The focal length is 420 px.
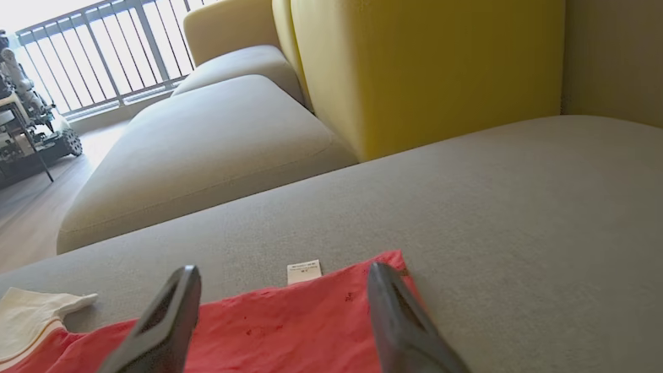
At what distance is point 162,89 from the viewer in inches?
153.02

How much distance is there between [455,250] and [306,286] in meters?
0.115

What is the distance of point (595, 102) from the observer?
25.90 inches

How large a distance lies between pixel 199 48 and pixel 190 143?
7.281 ft

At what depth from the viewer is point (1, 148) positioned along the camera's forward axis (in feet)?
8.851

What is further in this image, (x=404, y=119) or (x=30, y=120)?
(x=30, y=120)

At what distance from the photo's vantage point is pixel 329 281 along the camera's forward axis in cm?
29.5

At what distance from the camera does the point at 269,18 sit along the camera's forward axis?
9.178 feet

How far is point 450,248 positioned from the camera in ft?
1.060

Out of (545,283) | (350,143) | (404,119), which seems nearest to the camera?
(545,283)

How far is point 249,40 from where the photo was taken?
111.56 inches

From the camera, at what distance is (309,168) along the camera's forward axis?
756 millimetres

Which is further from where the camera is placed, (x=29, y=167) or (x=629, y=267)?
(x=29, y=167)

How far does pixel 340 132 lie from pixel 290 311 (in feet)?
2.209

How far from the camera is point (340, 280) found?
295 mm

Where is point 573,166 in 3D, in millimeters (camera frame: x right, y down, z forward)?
(218, -16, 411)

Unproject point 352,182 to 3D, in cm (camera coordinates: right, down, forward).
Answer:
(2.3, -0.3, 47.9)

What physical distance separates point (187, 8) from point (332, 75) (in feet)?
11.054

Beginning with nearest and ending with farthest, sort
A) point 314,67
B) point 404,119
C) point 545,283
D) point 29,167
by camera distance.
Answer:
point 545,283 → point 404,119 → point 314,67 → point 29,167

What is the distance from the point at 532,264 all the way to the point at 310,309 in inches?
5.98

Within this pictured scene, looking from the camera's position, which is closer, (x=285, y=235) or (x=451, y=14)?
(x=285, y=235)

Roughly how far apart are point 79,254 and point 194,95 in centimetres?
111.5

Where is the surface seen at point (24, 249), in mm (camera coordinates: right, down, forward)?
(-1238, 245, 1524)
